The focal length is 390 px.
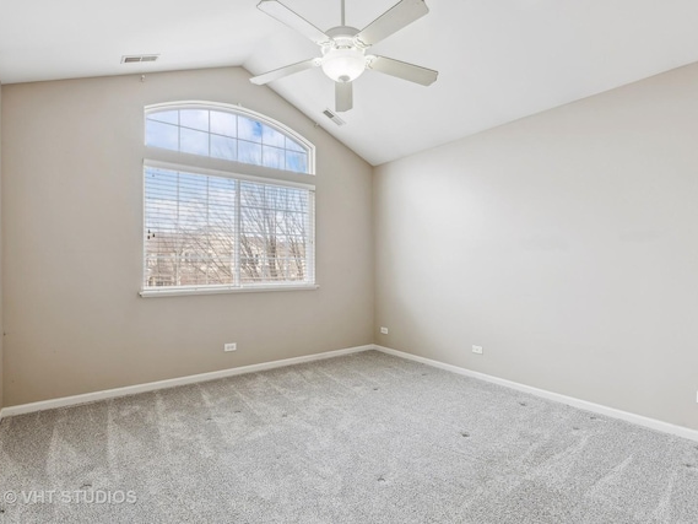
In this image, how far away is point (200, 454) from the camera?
2.60 meters

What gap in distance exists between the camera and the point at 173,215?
4.11 metres

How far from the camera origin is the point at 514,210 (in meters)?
3.91

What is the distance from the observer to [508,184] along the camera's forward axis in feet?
13.0

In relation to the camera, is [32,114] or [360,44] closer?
[360,44]

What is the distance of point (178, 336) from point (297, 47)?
10.4 feet

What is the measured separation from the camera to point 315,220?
5089 mm

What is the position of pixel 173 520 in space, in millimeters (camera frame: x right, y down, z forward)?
(-870, 1285, 1933)

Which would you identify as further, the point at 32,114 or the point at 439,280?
the point at 439,280

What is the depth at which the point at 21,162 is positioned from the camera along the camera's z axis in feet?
10.9

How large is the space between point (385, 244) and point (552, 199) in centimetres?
233

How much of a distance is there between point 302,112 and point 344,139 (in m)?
0.64

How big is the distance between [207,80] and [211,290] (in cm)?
234

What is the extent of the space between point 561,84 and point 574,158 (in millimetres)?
651

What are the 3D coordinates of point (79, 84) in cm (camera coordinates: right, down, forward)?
(-247, -163, 358)

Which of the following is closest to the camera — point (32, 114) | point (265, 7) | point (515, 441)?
point (265, 7)

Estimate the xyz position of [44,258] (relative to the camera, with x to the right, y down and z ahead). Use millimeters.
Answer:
(-2650, -31, 3411)

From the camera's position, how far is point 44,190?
3421 mm

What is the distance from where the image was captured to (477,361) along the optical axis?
14.0 ft

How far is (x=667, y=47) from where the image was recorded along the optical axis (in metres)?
2.70

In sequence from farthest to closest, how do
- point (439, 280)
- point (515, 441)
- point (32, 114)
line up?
point (439, 280), point (32, 114), point (515, 441)

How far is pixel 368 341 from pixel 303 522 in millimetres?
3747

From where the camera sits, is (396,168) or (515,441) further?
(396,168)
